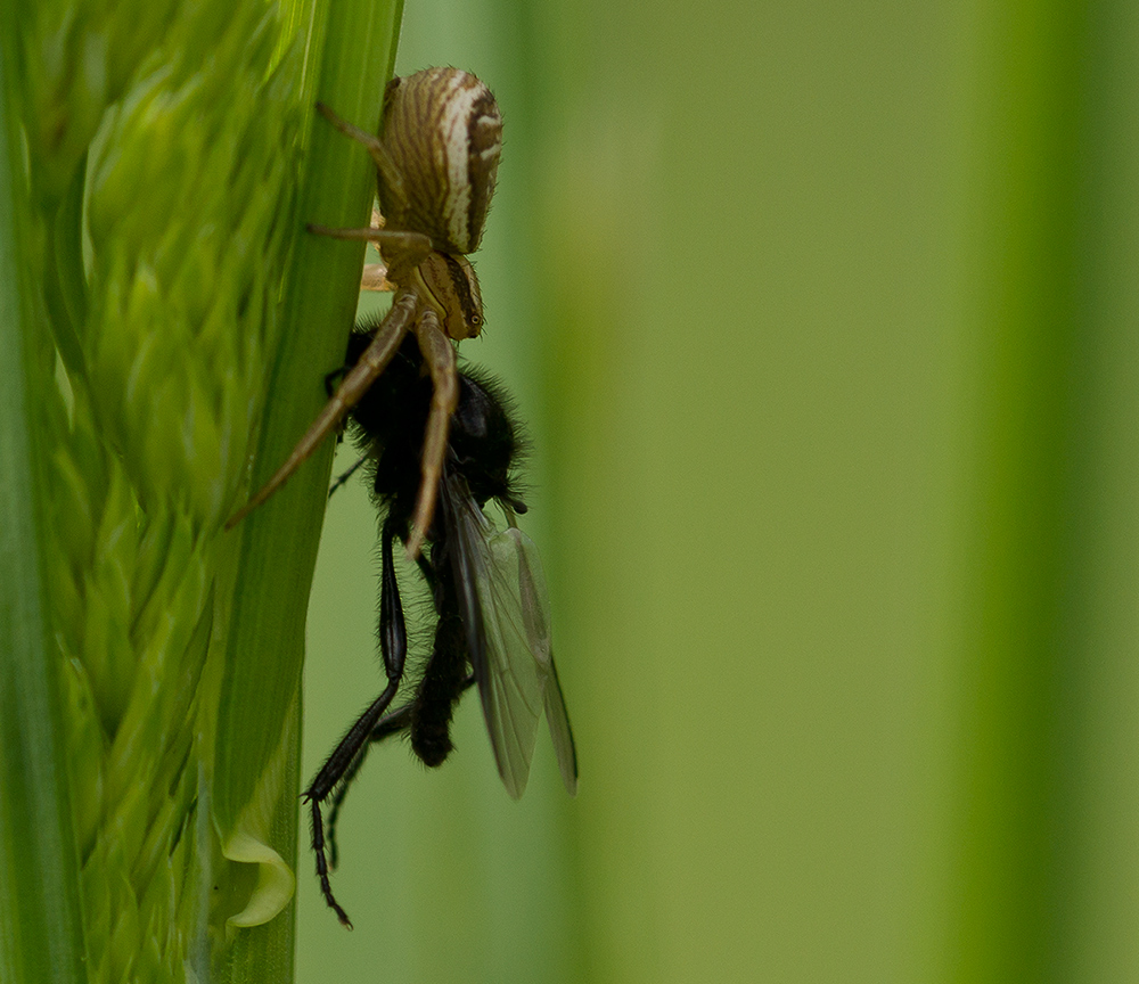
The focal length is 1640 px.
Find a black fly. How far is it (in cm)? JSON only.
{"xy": [459, 589], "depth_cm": 3.6}
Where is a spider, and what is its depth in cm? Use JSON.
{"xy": [417, 253], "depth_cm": 3.6}
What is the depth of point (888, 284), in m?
0.048
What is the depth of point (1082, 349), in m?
0.029
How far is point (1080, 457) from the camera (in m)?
0.029
